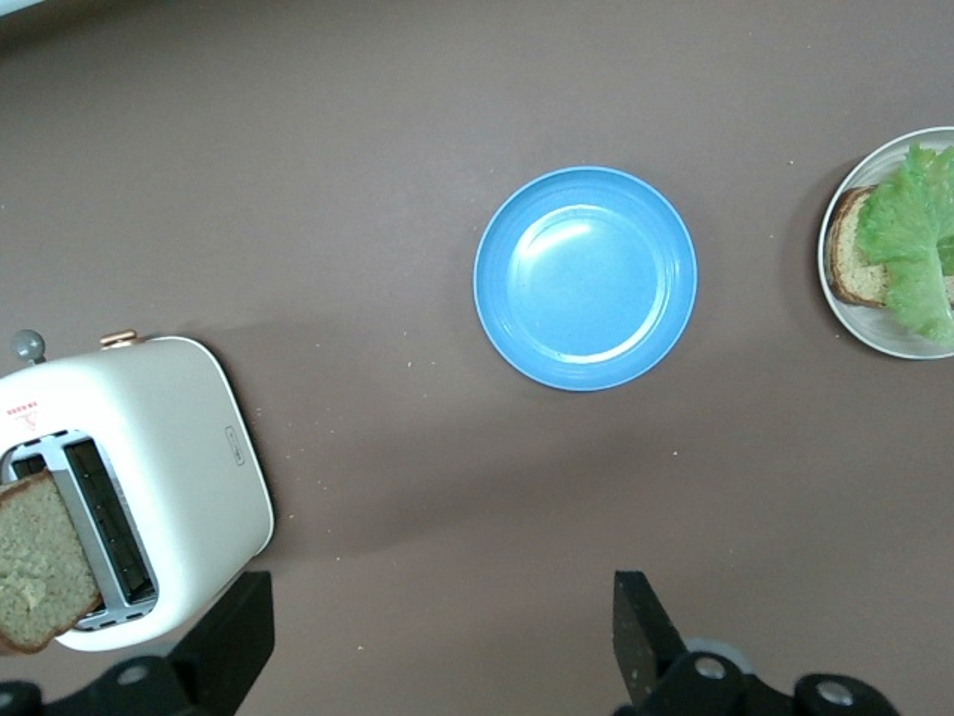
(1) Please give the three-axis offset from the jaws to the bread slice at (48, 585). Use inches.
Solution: Left by 11.4 inches; down by 4.3 inches; forward by 8.7 inches.
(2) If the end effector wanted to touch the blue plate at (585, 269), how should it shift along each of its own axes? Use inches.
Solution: Right by 4.1 inches; up by 4.6 inches; forward by 14.9 inches.
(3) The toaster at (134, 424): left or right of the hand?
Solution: Left.
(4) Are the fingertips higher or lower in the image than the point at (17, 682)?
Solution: Higher.
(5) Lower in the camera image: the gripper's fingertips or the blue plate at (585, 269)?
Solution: The gripper's fingertips.
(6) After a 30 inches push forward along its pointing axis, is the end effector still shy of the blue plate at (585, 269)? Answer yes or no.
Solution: No.
